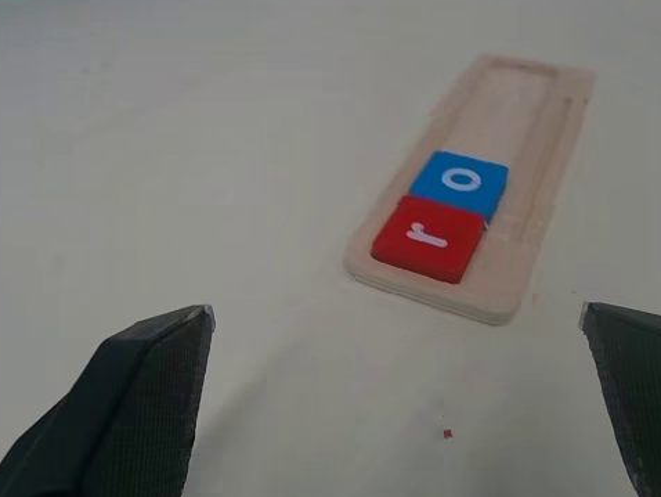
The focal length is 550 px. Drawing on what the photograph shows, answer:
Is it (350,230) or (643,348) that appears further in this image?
(350,230)

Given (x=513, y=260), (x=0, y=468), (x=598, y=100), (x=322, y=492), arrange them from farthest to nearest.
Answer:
1. (x=598, y=100)
2. (x=513, y=260)
3. (x=322, y=492)
4. (x=0, y=468)

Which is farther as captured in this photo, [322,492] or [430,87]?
[430,87]

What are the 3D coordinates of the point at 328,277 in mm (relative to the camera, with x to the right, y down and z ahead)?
(-1, 10, 183)

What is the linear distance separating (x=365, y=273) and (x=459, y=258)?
0.031 meters

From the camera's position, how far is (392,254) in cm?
17.6

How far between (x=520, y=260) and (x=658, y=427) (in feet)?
0.332

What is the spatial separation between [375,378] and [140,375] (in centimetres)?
9.0

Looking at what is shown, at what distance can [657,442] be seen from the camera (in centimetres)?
7.7

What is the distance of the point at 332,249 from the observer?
192 millimetres

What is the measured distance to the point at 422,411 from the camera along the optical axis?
14.1 centimetres

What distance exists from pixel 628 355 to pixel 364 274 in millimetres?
100

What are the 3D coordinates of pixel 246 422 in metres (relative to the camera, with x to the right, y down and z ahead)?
(-0.022, 0.047, 0.143)

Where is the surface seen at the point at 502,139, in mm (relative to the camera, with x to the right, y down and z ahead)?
(72, -45, 225)

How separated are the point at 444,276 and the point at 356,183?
0.209 feet

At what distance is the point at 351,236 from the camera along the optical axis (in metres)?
0.195

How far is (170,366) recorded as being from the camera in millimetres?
83

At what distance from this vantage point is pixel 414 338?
161mm

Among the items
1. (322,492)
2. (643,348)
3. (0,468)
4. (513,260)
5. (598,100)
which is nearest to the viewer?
(0,468)

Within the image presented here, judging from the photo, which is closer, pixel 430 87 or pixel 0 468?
pixel 0 468

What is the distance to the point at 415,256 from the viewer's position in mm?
173

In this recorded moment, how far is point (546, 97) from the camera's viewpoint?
24.4cm

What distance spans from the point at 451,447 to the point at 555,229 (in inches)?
3.62
